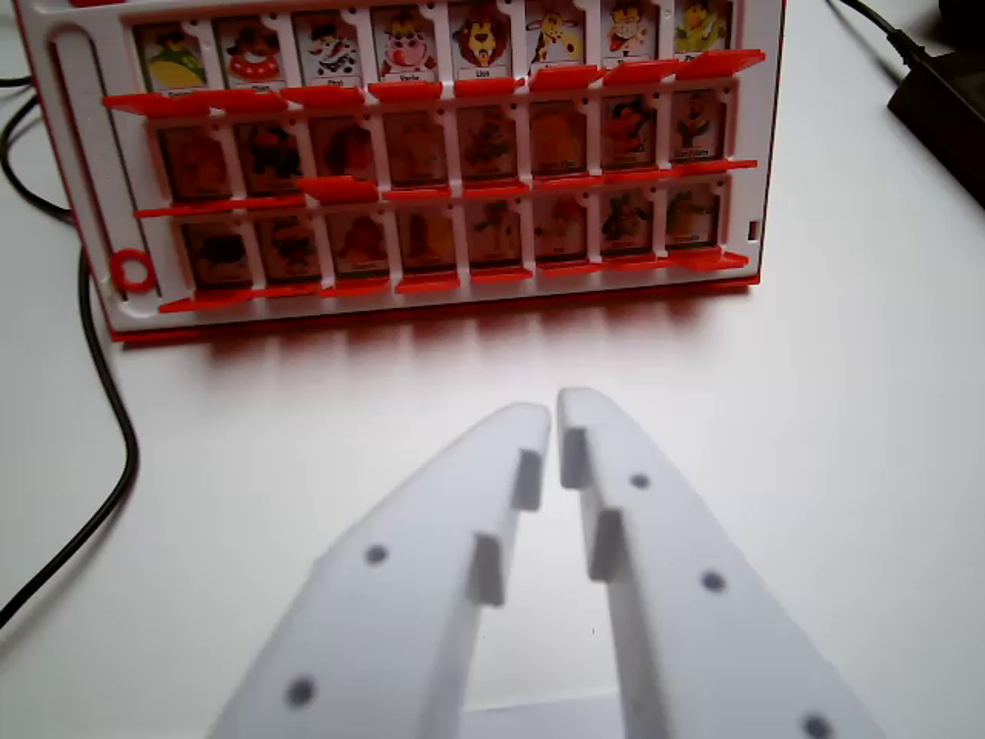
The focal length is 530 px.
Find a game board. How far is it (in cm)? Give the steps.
Pixel: (71, 185)
Opposite edges: (59, 170), (770, 170)
Apparent size = 770 - 59 = 711 px
Real size ≈ 30.7 cm
Depth = focal length × real size / apparent size = 530 × 30.7 / 711 = 22.9 cm
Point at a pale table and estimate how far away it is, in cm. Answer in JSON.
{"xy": [862, 401], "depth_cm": 24.2}
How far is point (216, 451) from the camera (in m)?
0.231
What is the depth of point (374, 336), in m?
0.258
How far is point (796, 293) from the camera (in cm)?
26.9
